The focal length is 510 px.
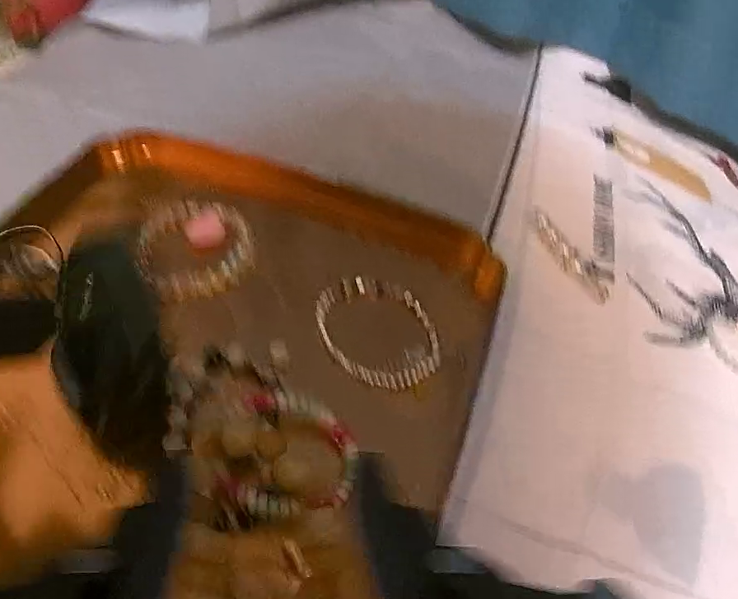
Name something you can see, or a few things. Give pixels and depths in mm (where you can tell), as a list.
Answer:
- wooden bead bracelet (259,439)
- white printed cloth (677,350): 252 mm

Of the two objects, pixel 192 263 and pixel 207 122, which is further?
pixel 207 122

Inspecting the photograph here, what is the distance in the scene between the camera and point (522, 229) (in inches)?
11.71

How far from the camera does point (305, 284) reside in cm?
24.0

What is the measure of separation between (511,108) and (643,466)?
330 millimetres

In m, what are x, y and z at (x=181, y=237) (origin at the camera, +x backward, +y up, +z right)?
(-0.249, 0.033, -0.096)

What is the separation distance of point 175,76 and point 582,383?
38.8cm

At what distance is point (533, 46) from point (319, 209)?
43.5cm

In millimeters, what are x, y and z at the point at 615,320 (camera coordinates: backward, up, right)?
(-258, -9, 138)

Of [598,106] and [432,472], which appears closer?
[432,472]

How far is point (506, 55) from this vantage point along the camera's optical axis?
0.53 m

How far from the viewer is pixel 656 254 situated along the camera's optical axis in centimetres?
31.0

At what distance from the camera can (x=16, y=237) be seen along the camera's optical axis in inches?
8.97

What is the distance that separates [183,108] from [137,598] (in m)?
0.36

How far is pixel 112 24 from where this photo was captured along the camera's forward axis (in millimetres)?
457

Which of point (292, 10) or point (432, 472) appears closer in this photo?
point (432, 472)

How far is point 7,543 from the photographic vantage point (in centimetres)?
13.2

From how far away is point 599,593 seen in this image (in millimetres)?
76
